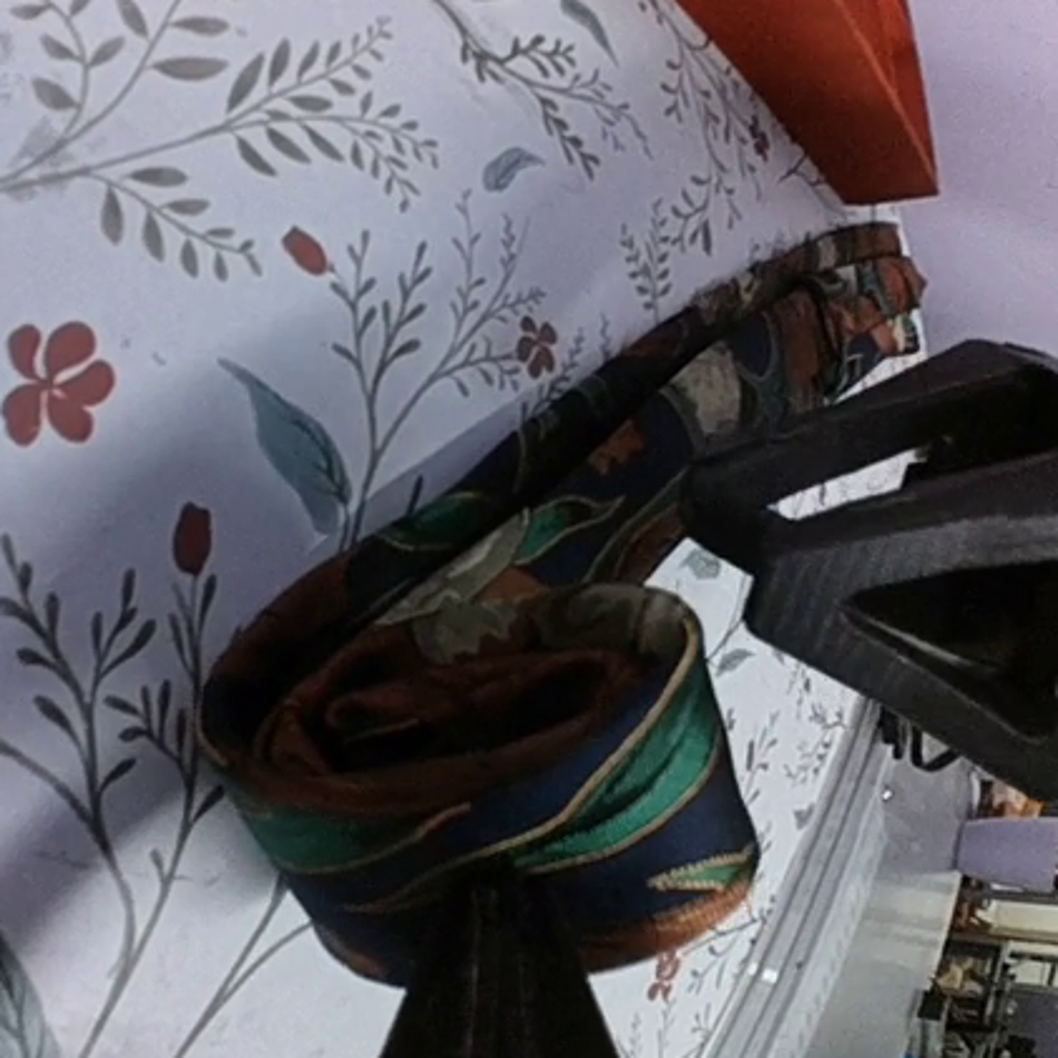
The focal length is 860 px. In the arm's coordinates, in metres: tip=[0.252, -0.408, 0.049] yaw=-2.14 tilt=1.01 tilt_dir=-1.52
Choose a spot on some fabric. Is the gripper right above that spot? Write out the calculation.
Fabric: at (473, 692)
Going straight down, the gripper lands at: (268, 835)
Error right in the image ≈ 0.009 m
Error up in the image ≈ 0.026 m
Image right, in the arm's axes = (cos(yaw), sin(yaw)) = (cos(-2.14), sin(-2.14)) = (-0.539, -0.842)
Image up, in the arm's axes = (-sin(yaw), cos(yaw)) = (0.842, -0.539)
Move = error right × image right + error up × image up = 0.009 × (-0.539, -0.842) + 0.026 × (0.842, -0.539) = (0.017, -0.022) m
Goal = tip + move = (0.252, -0.408) + (0.017, -0.022) = (0.269, -0.430) m
Length of the move = √(0.017² + (-0.022)²) = 0.028 m
Lined up (within 0.02 m)? 0.028 ≥ 0.02, so no
